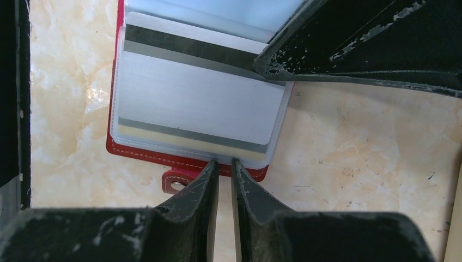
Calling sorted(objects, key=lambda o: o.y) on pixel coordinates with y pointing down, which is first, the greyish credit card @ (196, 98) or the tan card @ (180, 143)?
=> the greyish credit card
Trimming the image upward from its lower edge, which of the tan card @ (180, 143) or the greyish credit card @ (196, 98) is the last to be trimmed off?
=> the greyish credit card
